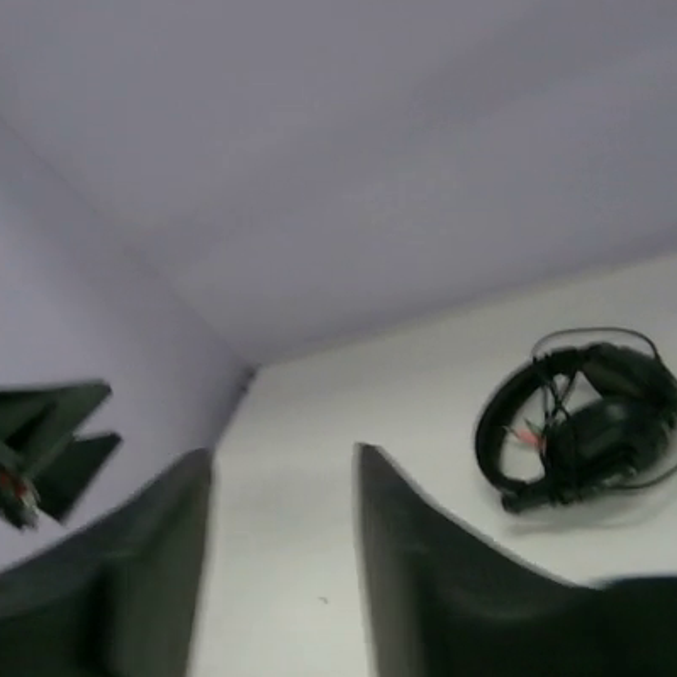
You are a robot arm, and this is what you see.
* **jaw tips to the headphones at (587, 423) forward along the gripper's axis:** 9.1 inches
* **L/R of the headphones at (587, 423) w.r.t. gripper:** right
